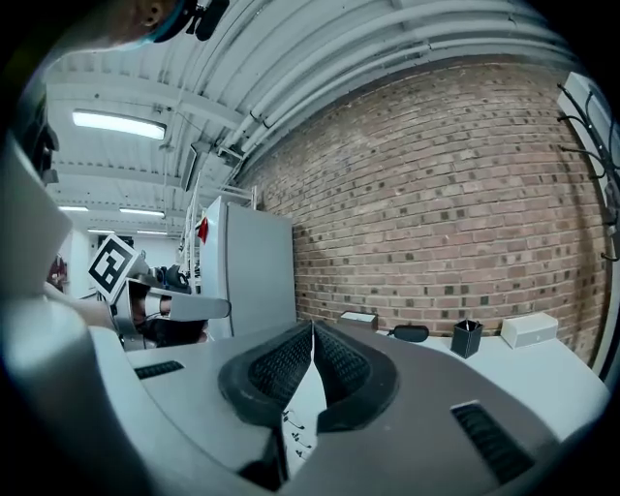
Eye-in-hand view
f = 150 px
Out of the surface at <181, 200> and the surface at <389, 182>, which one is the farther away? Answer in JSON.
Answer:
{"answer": "surface at <181, 200>"}
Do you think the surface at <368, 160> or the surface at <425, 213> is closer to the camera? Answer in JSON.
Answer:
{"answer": "surface at <425, 213>"}
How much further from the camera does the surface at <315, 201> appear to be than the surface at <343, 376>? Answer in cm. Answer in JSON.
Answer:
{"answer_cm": 97.9}
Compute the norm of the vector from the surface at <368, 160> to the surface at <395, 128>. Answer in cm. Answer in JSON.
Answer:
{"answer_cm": 27.6}
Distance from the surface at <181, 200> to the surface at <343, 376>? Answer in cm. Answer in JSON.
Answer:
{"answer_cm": 376.8}
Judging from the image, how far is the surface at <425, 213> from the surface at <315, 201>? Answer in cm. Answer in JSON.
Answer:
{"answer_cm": 71.9}
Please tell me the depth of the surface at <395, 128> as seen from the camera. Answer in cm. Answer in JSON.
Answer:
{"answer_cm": 67.2}
